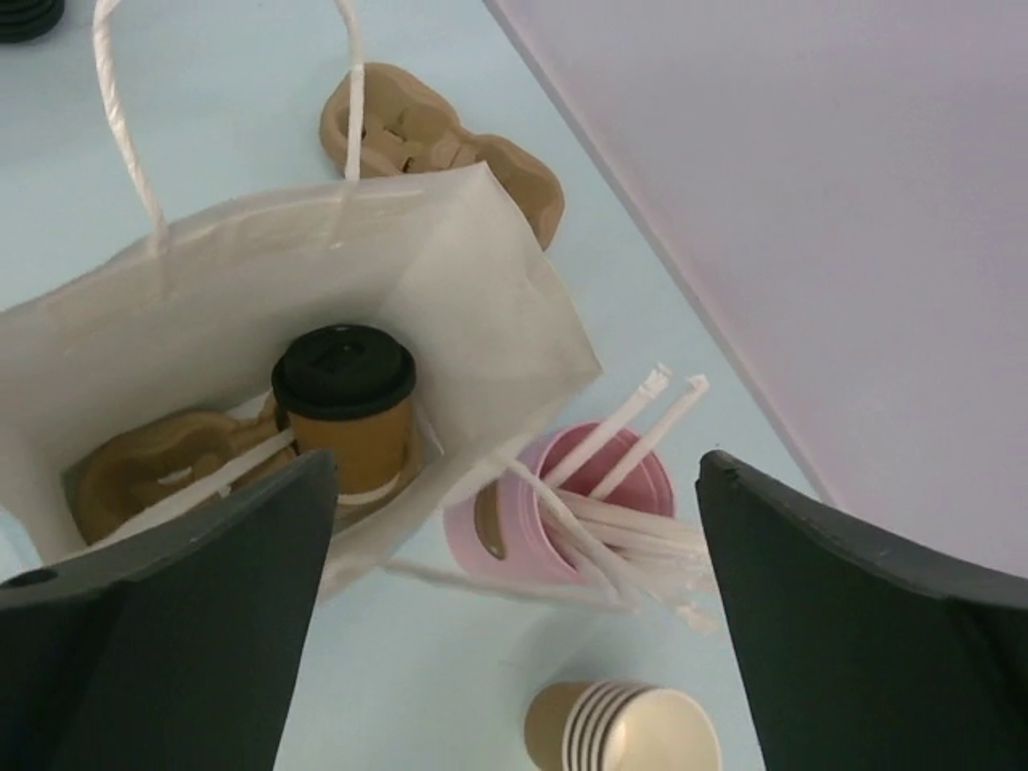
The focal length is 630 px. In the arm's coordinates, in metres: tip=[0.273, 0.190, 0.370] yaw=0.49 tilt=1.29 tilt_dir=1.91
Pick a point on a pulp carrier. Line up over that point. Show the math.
Pulp carrier: pixel (137, 466)
Going straight down, the gripper lands at: (300, 574)
Error right in the picture ≈ -0.110 m
Error up in the picture ≈ 0.059 m
Picture right, in the arm's axes = (cos(yaw), sin(yaw)) = (cos(0.49), sin(0.49)) = (0.882, 0.471)
Picture up, in the arm's axes = (-sin(yaw), cos(yaw)) = (-0.471, 0.882)
Move = error right × picture right + error up × picture up = -0.110 × (0.882, 0.471) + 0.059 × (-0.471, 0.882) = (-0.125, 0.000) m
Goal = tip + move = (0.273, 0.190) + (-0.125, 0.000) = (0.148, 0.190) m
Distance to move = √((-0.125)² + 0.000²) = 0.125 m
Lined up before moving (within 0.02 m)? 0.125 ≥ 0.02, so no
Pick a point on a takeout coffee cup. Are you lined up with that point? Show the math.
Takeout coffee cup: pixel (346, 442)
Going straight down, the gripper lands at: (300, 574)
Error right in the picture ≈ 0.005 m
Error up in the picture ≈ 0.072 m
Picture right, in the arm's axes = (cos(yaw), sin(yaw)) = (cos(0.49), sin(0.49)) = (0.882, 0.471)
Picture up, in the arm's axes = (-sin(yaw), cos(yaw)) = (-0.471, 0.882)
Move = error right × picture right + error up × picture up = 0.005 × (0.882, 0.471) + 0.072 × (-0.471, 0.882) = (-0.030, 0.066) m
Goal = tip + move = (0.273, 0.190) + (-0.030, 0.066) = (0.243, 0.256) m
Distance to move = √((-0.030)² + 0.066²) = 0.072 m
Lined up (within 0.02 m)? 0.072 ≥ 0.02, so no
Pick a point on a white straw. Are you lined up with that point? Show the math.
White straw: pixel (252, 458)
Going straight down, the gripper lands at: (300, 574)
Error right in the picture ≈ -0.043 m
Error up in the picture ≈ 0.070 m
Picture right, in the arm's axes = (cos(yaw), sin(yaw)) = (cos(0.49), sin(0.49)) = (0.882, 0.471)
Picture up, in the arm's axes = (-sin(yaw), cos(yaw)) = (-0.471, 0.882)
Move = error right × picture right + error up × picture up = -0.043 × (0.882, 0.471) + 0.070 × (-0.471, 0.882) = (-0.071, 0.041) m
Goal = tip + move = (0.273, 0.190) + (-0.071, 0.041) = (0.202, 0.231) m
Distance to move = √((-0.071)² + 0.041²) = 0.082 m
Lined up (within 0.02 m)? 0.082 ≥ 0.02, so no
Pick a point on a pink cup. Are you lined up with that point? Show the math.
Pink cup: pixel (534, 522)
Going straight down, the gripper lands at: (300, 574)
Error right in the picture ≈ 0.112 m
Error up in the picture ≈ 0.023 m
Picture right, in the arm's axes = (cos(yaw), sin(yaw)) = (cos(0.49), sin(0.49)) = (0.882, 0.471)
Picture up, in the arm's axes = (-sin(yaw), cos(yaw)) = (-0.471, 0.882)
Move = error right × picture right + error up × picture up = 0.112 × (0.882, 0.471) + 0.023 × (-0.471, 0.882) = (0.088, 0.073) m
Goal = tip + move = (0.273, 0.190) + (0.088, 0.073) = (0.361, 0.263) m
Distance to move = √(0.088² + 0.073²) = 0.114 m
Lined up (within 0.02 m)? 0.114 ≥ 0.02, so no
